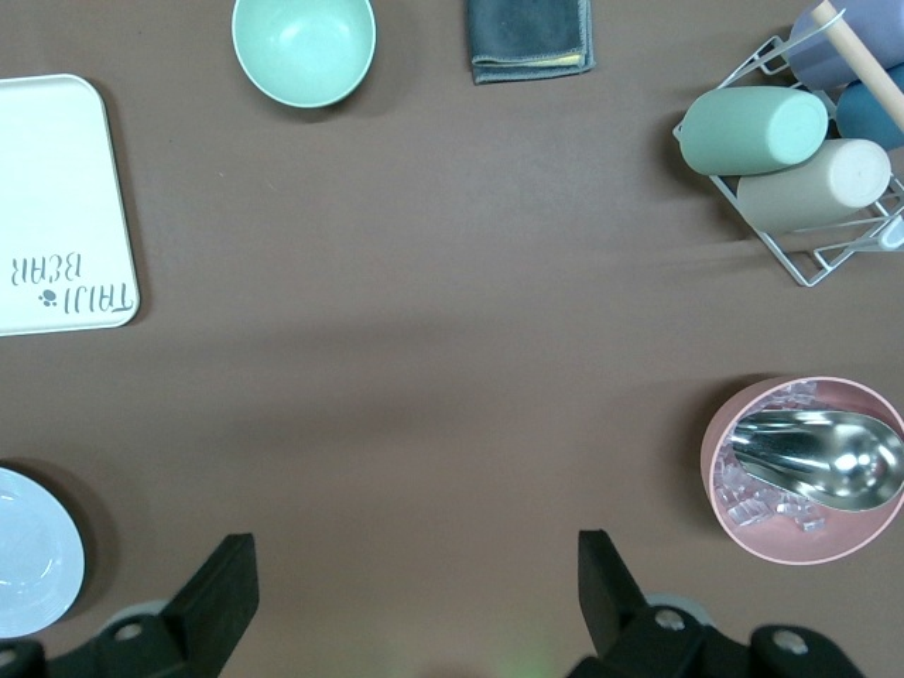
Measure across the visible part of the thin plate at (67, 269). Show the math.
Actual size ≈ 27.2 cm
Opposite edges: (69, 75), (69, 329)
Size in the image = 329 - 75 = 254 px
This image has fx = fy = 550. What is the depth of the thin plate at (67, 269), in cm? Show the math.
Distance from the camera = focal length · actual size / size in the image = 550 · 27.2 / 254 = 58.9 cm
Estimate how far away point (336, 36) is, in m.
0.551
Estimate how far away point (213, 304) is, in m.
0.609
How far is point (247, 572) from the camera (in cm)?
14.4
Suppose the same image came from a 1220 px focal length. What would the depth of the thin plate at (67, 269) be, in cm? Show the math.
Distance from the camera = focal length · actual size / size in the image = 1220 · 27.2 / 254 = 130.6 cm
